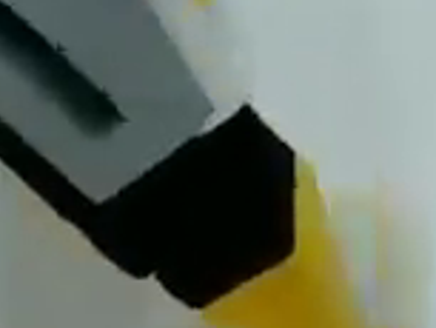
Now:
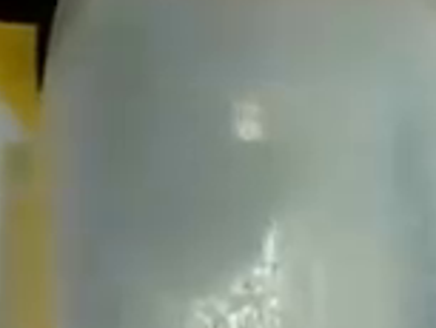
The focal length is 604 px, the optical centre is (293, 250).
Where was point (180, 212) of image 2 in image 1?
hidden
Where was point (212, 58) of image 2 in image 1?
out of view
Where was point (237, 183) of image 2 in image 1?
hidden
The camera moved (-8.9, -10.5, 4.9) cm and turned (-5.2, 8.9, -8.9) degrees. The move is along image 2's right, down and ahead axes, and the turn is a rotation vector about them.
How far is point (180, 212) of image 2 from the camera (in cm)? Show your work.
Match in image 1: hidden, so can't triangulate
Depth by eye ~ 15.9 cm
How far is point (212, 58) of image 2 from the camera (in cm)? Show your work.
Match in image 1: out of view, so can't triangulate
Depth by eye ~ 16.6 cm
